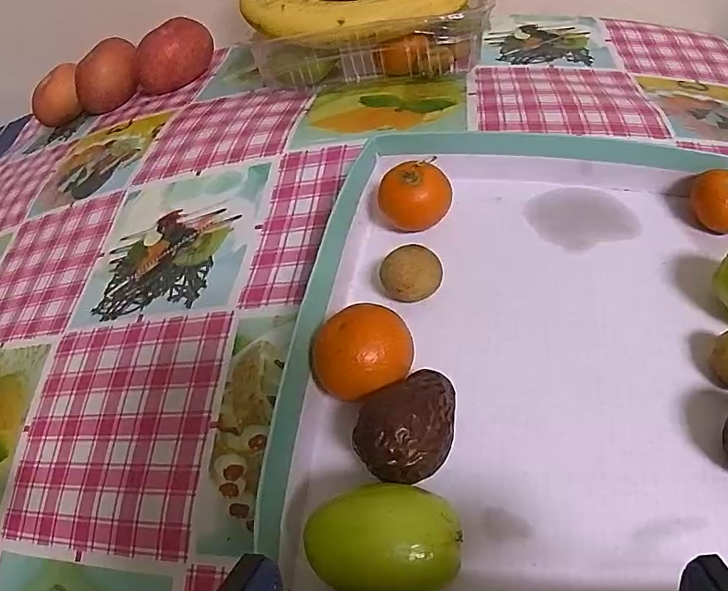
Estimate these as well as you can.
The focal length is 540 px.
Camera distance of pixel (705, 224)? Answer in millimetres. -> 238 mm
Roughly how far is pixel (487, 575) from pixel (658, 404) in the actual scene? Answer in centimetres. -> 9.6 cm
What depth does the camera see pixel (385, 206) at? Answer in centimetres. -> 26.2 cm
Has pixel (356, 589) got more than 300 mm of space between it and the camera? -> nope
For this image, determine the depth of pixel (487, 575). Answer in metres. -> 0.162 m
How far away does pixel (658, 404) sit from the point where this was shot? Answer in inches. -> 7.4 in
